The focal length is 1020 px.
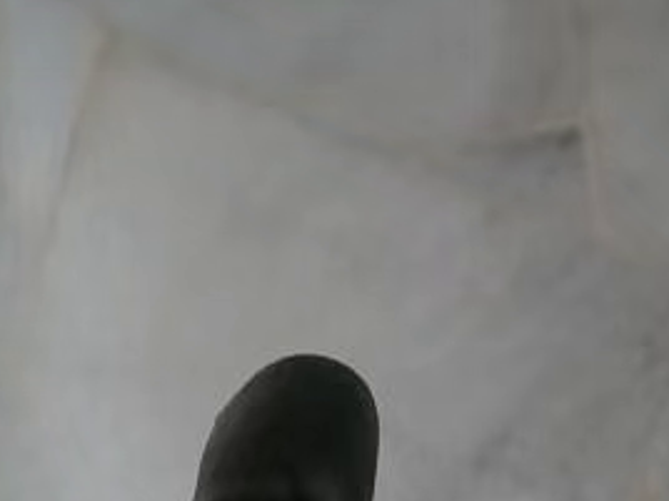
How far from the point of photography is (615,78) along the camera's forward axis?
591 mm

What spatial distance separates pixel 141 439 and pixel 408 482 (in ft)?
0.559

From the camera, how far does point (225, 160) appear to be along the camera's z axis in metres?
0.628

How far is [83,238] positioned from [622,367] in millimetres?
337

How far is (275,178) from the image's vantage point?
0.623 meters

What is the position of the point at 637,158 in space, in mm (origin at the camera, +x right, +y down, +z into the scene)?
(178, -54, 591)

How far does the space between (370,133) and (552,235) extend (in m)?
0.123

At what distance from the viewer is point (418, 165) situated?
0.610 m

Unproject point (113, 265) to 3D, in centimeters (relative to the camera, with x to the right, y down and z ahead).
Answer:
(-13.3, 1.1, 64.3)

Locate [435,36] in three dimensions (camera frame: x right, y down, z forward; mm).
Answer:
(60, -123, 605)

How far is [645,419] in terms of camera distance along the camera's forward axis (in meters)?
0.597

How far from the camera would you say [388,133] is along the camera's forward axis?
24.10 inches

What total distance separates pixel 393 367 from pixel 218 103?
0.616 feet

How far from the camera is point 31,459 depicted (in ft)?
2.163

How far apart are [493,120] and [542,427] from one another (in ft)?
0.614

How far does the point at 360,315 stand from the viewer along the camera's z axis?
0.621 metres

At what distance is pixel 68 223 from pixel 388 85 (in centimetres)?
21.1

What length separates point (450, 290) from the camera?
0.612m
